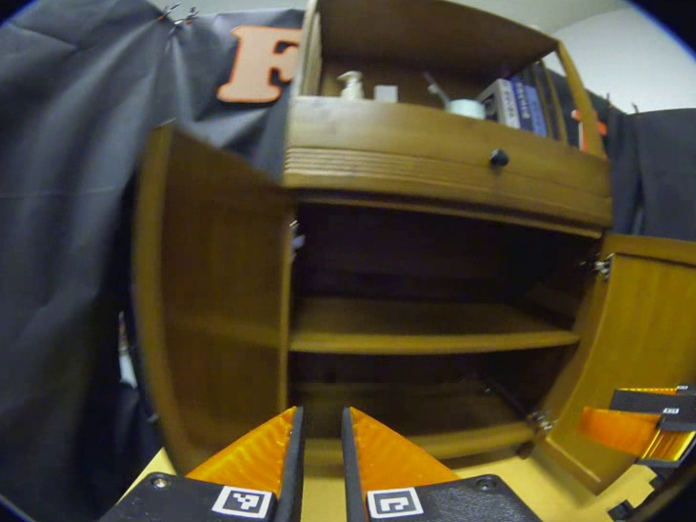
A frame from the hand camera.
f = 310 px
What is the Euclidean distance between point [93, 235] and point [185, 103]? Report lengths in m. around 0.450 m
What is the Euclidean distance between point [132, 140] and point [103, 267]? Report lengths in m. around 0.308 m
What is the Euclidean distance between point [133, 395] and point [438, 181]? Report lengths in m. around 0.848 m
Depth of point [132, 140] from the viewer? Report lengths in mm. around 477 mm
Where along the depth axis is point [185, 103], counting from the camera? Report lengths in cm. around 59.6 cm
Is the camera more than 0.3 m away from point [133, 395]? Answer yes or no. yes
